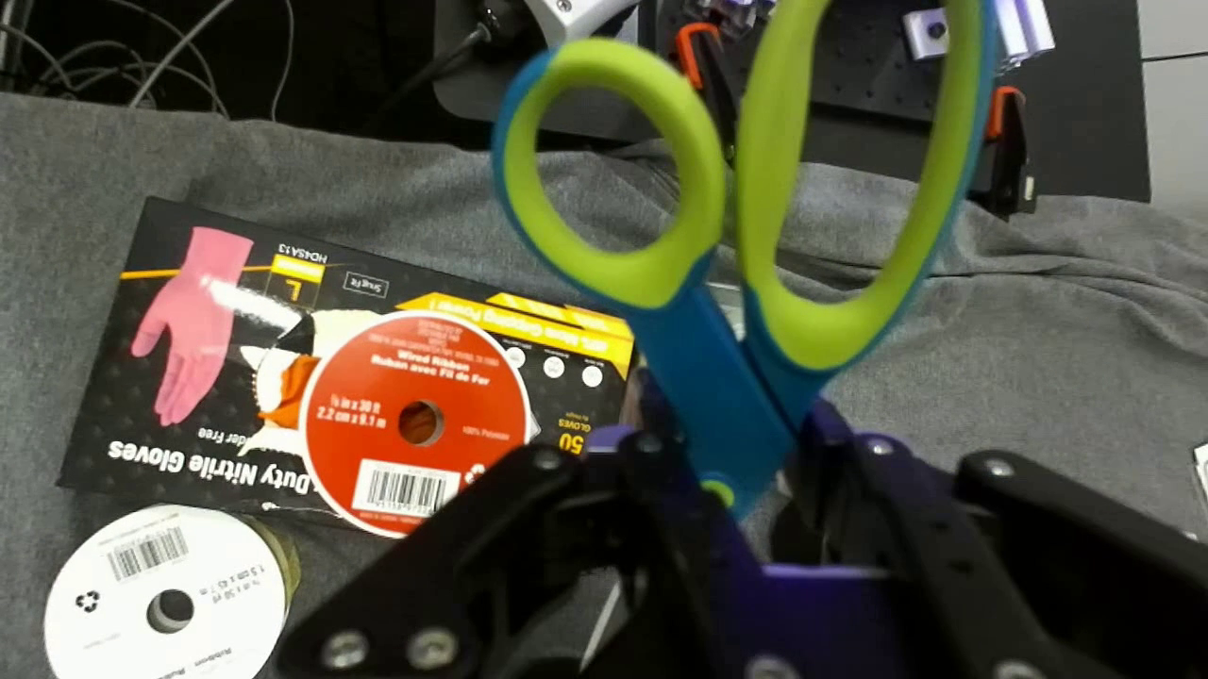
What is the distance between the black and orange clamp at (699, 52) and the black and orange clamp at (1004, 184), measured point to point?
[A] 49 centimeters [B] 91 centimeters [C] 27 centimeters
C
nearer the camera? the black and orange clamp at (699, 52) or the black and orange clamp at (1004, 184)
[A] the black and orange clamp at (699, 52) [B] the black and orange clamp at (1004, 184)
A
